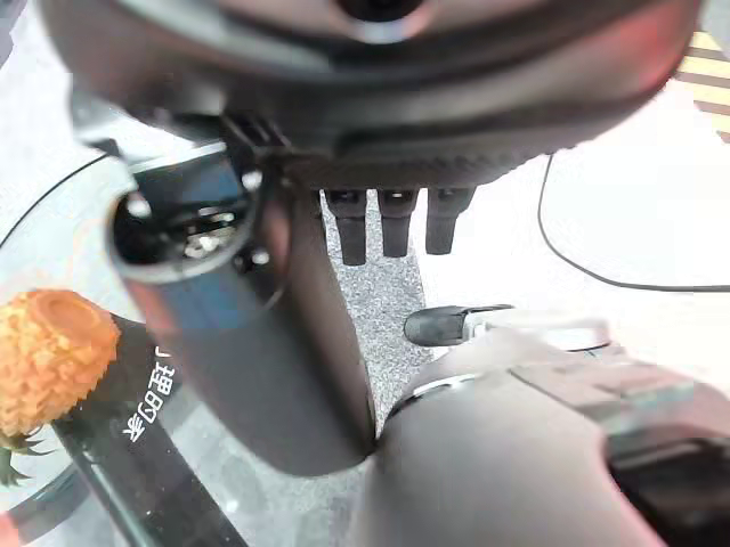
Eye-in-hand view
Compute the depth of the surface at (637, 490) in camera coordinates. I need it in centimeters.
4.6 cm
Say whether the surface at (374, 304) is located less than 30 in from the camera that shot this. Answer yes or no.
yes
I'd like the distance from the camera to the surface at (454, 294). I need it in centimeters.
57.9 cm
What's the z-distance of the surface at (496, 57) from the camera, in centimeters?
4.1 cm
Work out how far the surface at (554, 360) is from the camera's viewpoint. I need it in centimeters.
9.2 cm
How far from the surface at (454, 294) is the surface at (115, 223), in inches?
22.1 in
